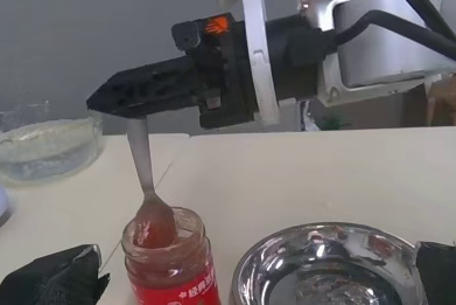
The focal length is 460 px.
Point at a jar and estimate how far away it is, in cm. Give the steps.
Pixel: (174, 279)
Opposite edges: (131, 288), (212, 265)
Size in the image = sqrt((212 - 131)^2 + (288 - 265)^2) = 84 px
Real size ≈ 5.5 cm
Distance from the camera = focal length * real size / size in the image = 460 * 5.5 / 84 = 30.1 cm
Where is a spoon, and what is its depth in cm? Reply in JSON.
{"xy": [155, 220], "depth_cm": 29.9}
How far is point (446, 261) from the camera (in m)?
0.088
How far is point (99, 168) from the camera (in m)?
0.569
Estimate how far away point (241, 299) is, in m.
0.322
